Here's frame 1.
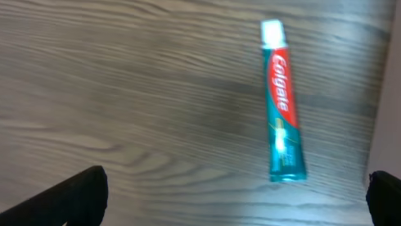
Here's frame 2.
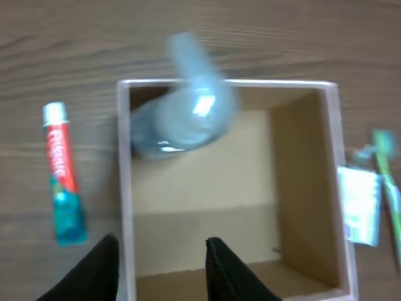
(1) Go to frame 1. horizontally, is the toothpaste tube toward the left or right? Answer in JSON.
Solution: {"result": "right"}
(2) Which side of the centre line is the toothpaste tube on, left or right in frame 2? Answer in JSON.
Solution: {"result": "left"}
